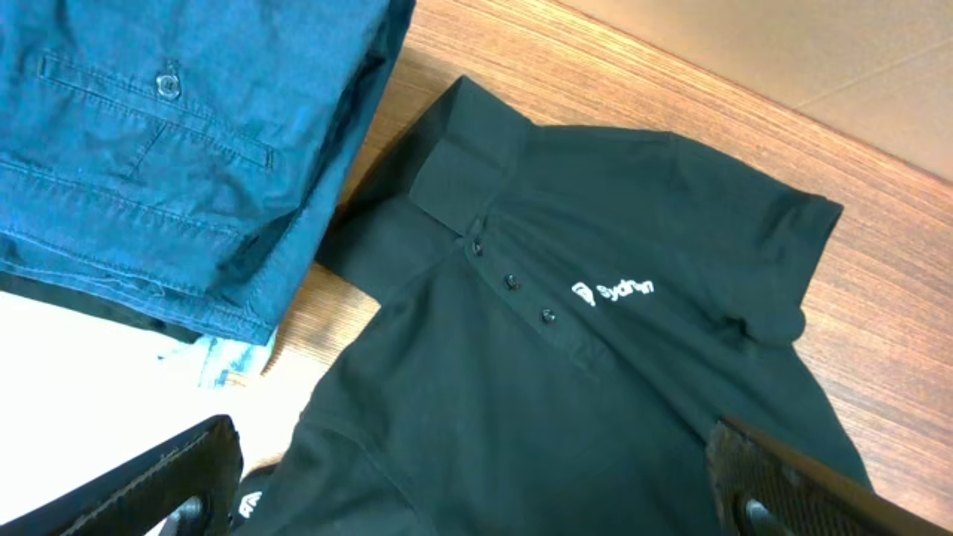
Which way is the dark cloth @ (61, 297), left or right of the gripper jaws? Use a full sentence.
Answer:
Horizontally, the dark cloth @ (61, 297) is offset from the gripper to the left.
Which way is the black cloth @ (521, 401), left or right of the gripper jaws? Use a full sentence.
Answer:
Horizontally, the black cloth @ (521, 401) is offset from the gripper to the right.
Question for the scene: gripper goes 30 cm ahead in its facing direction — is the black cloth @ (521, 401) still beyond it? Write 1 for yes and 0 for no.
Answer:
0
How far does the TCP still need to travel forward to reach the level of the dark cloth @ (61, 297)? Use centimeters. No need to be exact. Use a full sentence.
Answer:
The remaining forward travel before the fingers are even with the dark cloth @ (61, 297) is 19 cm.
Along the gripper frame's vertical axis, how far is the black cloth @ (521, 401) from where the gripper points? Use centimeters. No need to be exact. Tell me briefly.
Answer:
Move 18 cm down.
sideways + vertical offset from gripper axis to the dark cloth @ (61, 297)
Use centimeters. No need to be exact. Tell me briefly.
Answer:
Move 26 cm left and 8 cm down.
